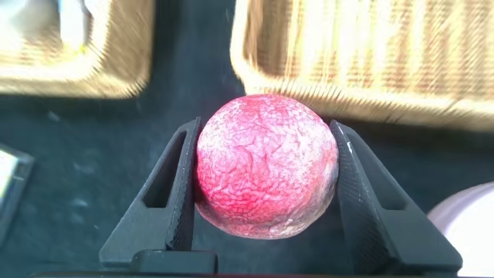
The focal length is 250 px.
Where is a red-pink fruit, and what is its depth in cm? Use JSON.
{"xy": [266, 173], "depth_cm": 9.3}
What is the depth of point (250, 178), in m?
0.093
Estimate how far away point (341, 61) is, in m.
0.215
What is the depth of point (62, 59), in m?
0.242
